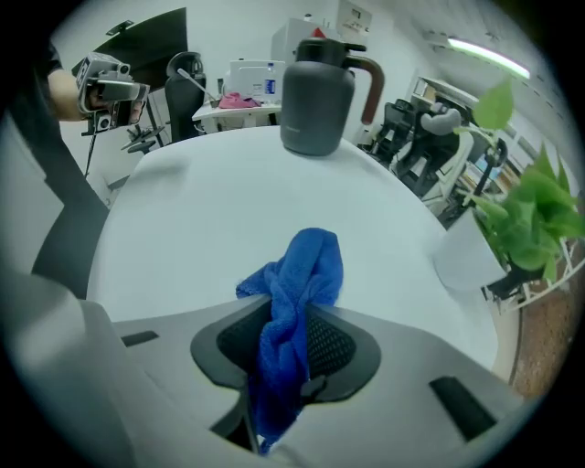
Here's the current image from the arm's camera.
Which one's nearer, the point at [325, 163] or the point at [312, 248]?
the point at [312, 248]

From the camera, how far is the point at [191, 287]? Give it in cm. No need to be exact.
around 11 cm

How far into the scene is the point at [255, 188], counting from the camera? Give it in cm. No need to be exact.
around 19 cm

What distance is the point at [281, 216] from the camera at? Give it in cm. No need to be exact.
around 16 cm

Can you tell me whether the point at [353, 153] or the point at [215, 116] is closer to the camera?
the point at [353, 153]

